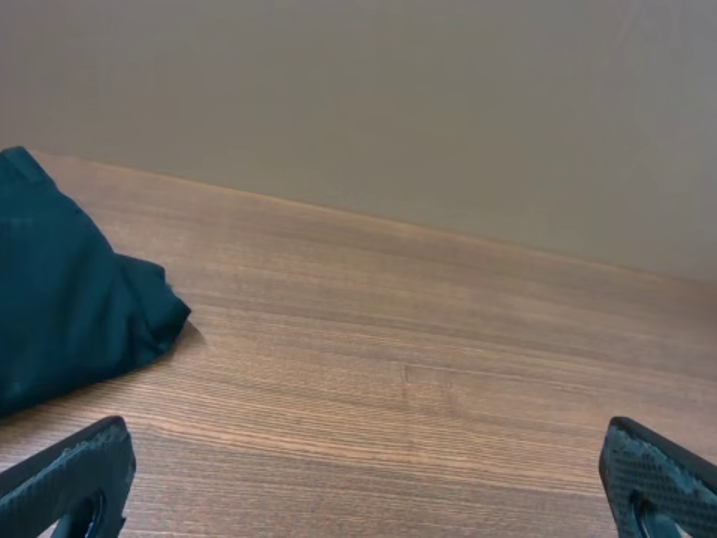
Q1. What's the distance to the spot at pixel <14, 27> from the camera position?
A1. 19.5 in

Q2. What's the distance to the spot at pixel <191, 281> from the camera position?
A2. 16.5 in

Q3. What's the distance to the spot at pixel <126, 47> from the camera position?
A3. 19.9 in

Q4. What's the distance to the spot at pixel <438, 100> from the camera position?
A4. 21.2 in

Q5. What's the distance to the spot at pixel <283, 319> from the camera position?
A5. 15.9 in

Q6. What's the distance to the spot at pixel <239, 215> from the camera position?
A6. 21.3 in

